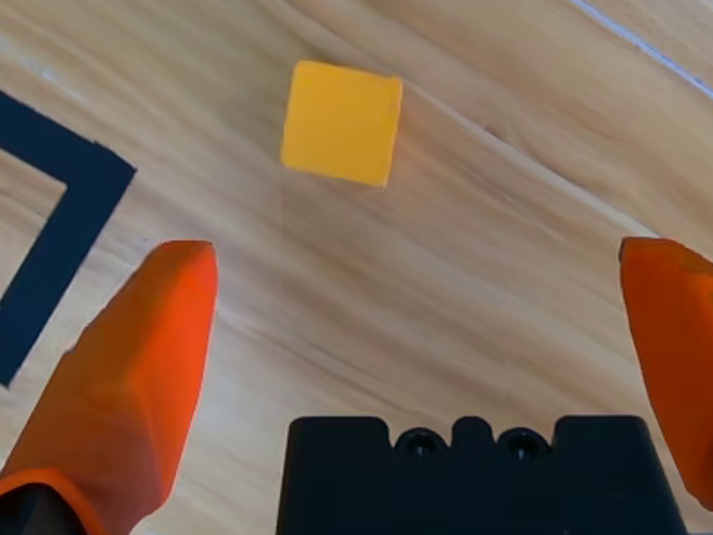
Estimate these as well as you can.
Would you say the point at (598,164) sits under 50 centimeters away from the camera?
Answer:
yes
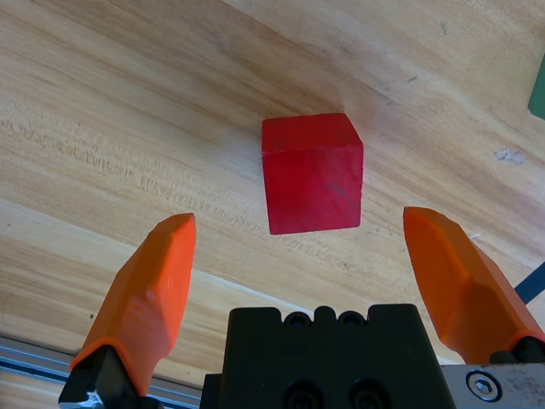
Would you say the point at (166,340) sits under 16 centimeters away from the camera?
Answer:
yes
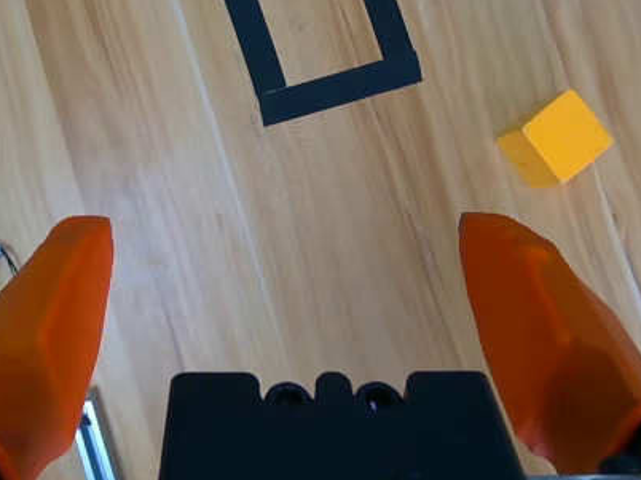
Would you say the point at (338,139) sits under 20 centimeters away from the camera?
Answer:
no
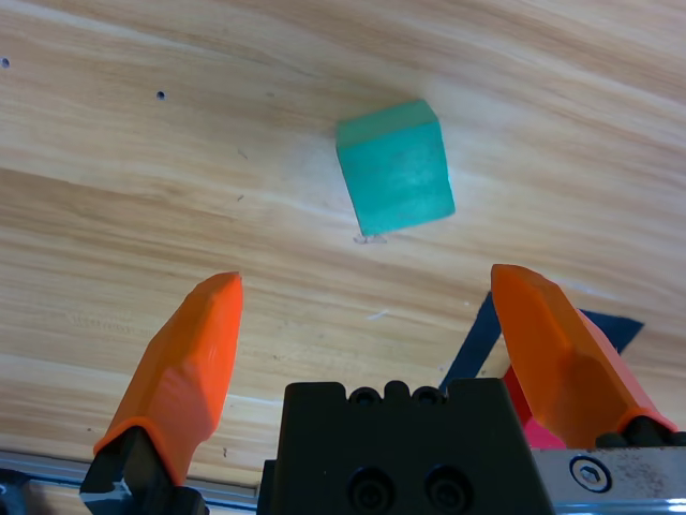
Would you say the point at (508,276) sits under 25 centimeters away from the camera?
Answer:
yes
